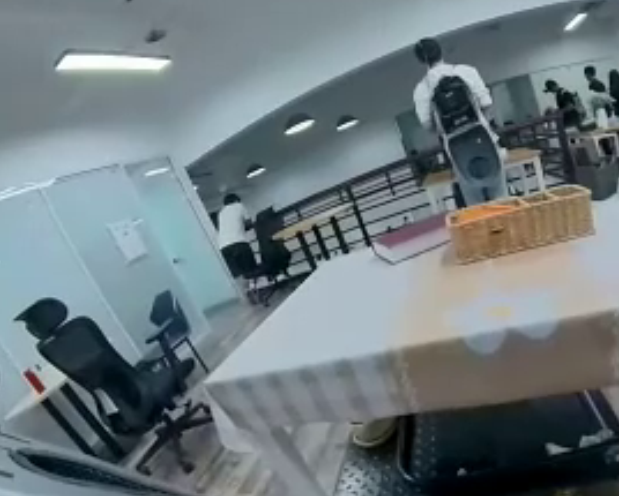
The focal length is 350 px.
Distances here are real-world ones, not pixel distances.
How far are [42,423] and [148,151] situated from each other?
325.1 centimetres

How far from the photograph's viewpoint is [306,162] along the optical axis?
5247 millimetres

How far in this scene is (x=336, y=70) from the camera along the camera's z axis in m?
3.760

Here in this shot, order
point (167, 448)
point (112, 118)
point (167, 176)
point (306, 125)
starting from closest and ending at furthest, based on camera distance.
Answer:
point (167, 448) < point (112, 118) < point (167, 176) < point (306, 125)

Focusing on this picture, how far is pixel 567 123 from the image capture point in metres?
3.604

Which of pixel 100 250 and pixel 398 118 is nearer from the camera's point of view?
pixel 100 250

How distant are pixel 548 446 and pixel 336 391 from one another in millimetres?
690

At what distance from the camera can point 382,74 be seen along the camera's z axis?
182.45 inches

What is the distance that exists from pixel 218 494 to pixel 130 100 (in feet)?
14.800

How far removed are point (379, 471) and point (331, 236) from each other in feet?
10.931

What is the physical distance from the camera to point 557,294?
453 millimetres

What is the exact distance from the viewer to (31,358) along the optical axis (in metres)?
2.145

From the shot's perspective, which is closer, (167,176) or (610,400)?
(610,400)

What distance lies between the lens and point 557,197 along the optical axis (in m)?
0.669

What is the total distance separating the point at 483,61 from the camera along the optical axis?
4.647 meters

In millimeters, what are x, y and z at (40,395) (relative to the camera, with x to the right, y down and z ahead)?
(-1770, 812, 1827)

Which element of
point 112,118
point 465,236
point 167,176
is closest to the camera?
point 465,236

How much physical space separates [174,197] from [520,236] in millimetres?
4318

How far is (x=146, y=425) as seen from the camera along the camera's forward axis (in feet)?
4.842

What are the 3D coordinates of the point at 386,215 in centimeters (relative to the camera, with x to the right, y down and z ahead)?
(91.0, -40.5, 421.3)

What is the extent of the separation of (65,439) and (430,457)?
265.1 centimetres

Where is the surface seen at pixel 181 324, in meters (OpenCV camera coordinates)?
(-1.024, 0.561, 2.663)
